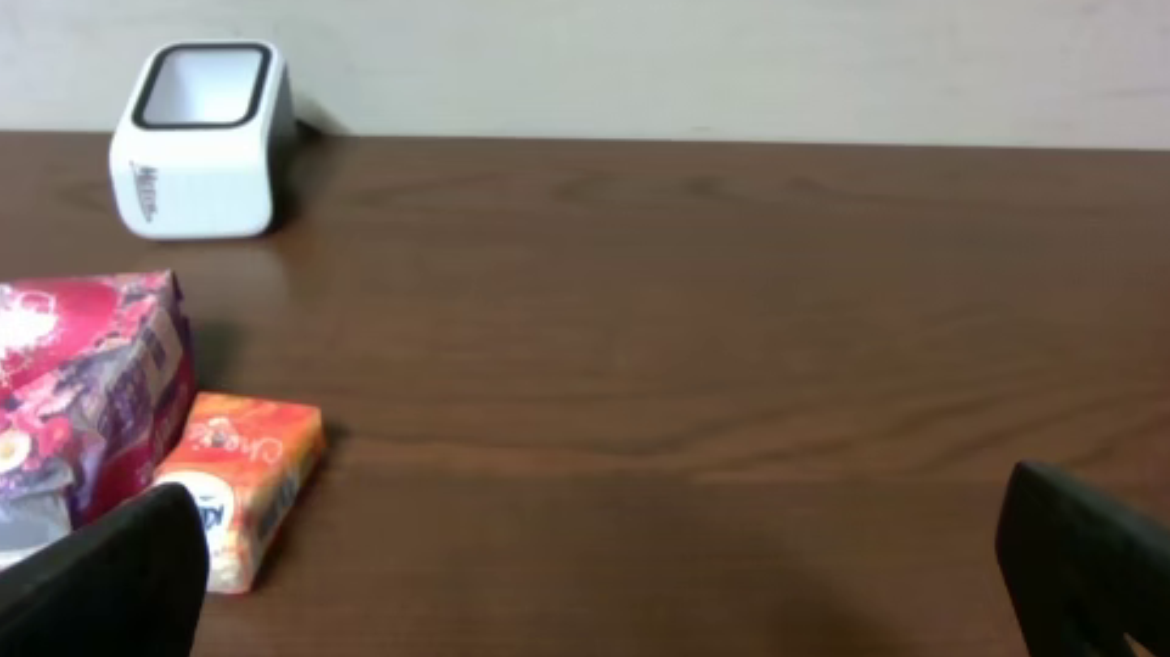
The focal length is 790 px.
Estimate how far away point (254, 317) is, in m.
0.399
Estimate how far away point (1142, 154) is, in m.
0.598
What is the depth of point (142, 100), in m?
0.453
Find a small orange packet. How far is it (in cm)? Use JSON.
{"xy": [244, 456], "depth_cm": 27.7}
